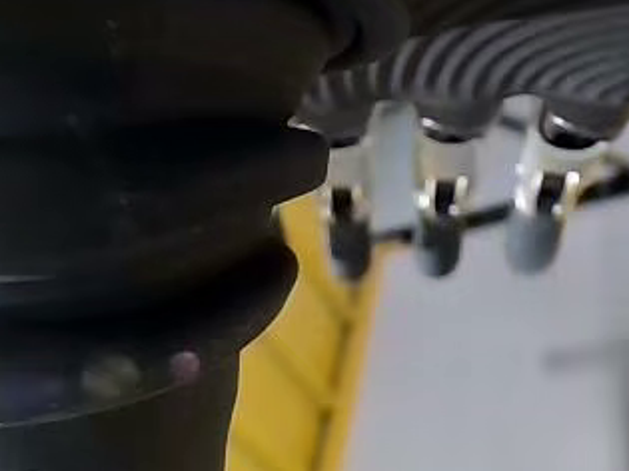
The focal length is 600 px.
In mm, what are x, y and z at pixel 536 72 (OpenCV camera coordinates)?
(30, -21, 84)

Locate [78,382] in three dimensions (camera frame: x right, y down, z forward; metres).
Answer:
(-0.018, 0.012, 0.048)

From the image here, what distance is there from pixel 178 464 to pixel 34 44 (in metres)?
0.039

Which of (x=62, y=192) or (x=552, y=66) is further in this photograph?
(x=552, y=66)

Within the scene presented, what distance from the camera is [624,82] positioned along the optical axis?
0.084 metres

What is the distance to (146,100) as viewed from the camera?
50 mm

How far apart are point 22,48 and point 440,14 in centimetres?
4.5

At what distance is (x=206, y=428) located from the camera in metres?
0.061

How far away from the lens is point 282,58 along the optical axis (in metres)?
0.056

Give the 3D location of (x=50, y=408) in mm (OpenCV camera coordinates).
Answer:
(-21, 14, 48)

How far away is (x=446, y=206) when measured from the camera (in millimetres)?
158

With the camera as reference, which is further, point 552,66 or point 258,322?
point 552,66

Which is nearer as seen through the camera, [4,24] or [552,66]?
[4,24]

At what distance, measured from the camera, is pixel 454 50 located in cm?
8.2

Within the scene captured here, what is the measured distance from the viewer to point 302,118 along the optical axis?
0.097m

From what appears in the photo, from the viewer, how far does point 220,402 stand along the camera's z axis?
0.063 metres

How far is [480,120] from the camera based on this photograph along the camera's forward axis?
13.2cm

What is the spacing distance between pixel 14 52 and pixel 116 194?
1.1cm
